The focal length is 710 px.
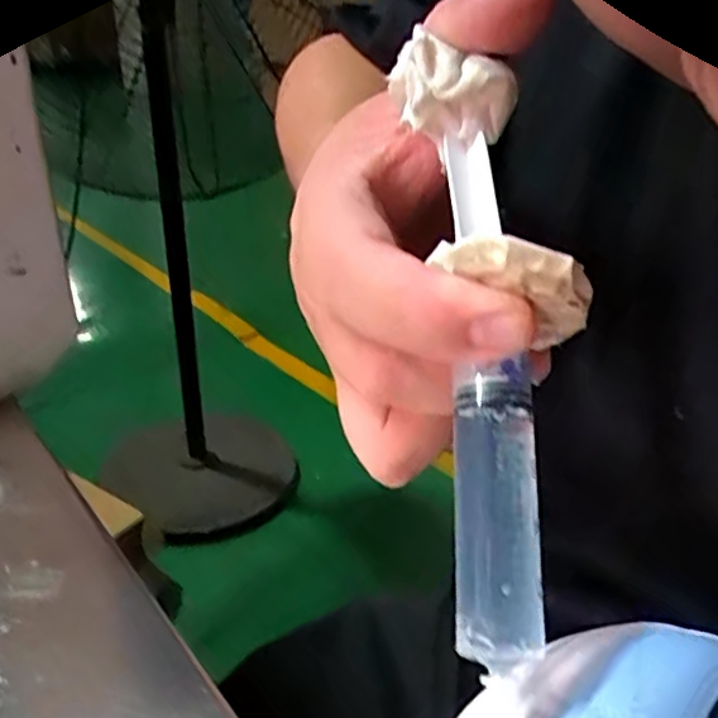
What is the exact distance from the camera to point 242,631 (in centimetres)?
145.1

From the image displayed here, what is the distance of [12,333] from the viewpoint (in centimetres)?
43.9

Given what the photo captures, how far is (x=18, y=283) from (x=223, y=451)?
1336mm

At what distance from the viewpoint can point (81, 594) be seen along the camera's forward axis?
299mm

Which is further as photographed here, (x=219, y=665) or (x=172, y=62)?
(x=219, y=665)

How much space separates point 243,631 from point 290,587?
13.4 centimetres

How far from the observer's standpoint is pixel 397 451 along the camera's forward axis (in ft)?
0.59

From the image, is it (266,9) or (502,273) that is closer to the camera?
(502,273)

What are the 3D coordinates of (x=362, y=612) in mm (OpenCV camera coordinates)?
(2, 176, 495)

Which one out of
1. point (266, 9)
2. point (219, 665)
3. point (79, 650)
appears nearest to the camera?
point (79, 650)

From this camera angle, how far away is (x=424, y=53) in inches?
6.32

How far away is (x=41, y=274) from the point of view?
0.45 metres

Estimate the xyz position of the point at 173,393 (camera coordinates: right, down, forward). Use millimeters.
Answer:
(-669, 126, 2577)

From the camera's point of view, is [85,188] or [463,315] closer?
[463,315]

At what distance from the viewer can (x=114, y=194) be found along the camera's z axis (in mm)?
1319

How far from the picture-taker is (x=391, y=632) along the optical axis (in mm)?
463

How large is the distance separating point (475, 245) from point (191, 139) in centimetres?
111.8

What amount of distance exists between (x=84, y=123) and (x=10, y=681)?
99.0 centimetres

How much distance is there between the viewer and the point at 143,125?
3.915 ft

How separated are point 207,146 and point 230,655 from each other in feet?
3.19

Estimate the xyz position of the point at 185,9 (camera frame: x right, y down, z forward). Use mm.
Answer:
(-291, -584, 1193)

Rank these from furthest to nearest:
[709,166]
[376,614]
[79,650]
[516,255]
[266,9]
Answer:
[266,9] > [376,614] > [79,650] > [709,166] > [516,255]

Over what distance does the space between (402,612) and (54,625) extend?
0.25 meters
